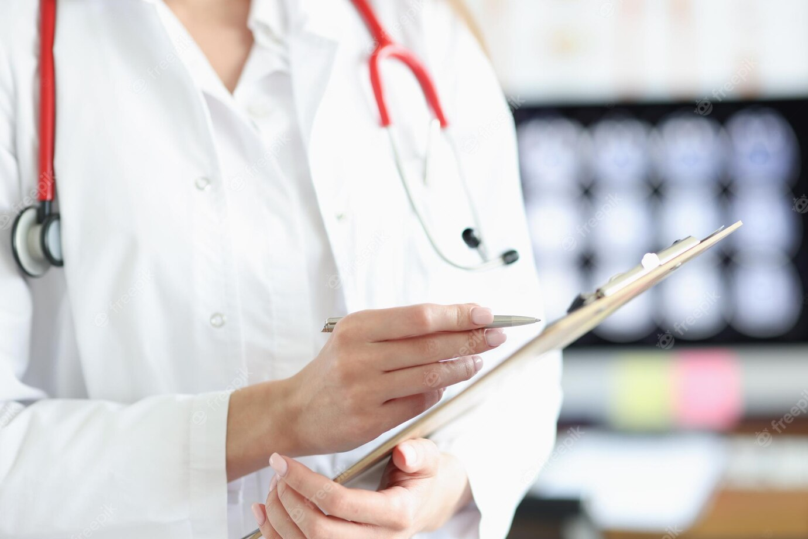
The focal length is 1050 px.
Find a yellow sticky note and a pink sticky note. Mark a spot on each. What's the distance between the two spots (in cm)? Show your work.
Yellow sticky note: pixel (642, 391), depth ~ 102.1 cm
Pink sticky note: pixel (707, 389), depth ~ 101.3 cm
Gap across the image ~ 6.1 cm
Depth gap = 102.1 - 101.3 = 0.8 cm
Distance = sqrt(gap across the image**2 + depth gap**2) = sqrt(6.1**2 + 0.8**2) = 6.2 cm
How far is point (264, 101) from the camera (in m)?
0.420
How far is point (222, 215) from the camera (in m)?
0.393
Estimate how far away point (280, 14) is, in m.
0.437
